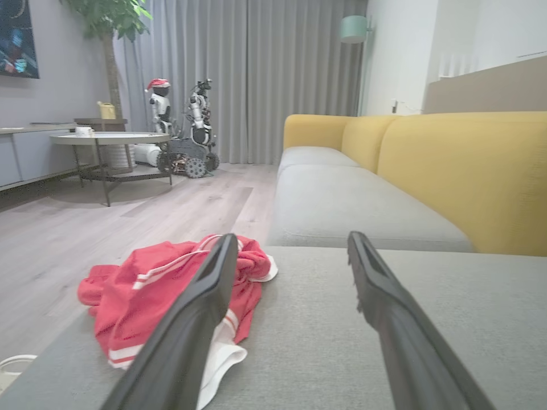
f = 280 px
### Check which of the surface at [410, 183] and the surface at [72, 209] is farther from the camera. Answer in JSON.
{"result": "surface at [72, 209]"}

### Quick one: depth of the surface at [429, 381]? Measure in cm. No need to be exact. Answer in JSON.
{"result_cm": 5}

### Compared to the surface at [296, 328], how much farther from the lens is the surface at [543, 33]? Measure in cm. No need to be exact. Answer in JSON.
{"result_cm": 84}

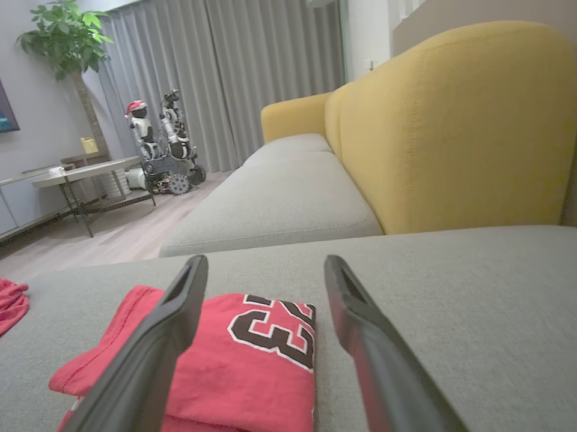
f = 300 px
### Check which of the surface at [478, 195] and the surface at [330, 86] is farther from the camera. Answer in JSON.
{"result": "surface at [330, 86]"}

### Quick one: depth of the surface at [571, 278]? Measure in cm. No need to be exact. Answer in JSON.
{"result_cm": 33}

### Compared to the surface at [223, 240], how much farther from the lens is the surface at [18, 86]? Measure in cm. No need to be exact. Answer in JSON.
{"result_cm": 178}

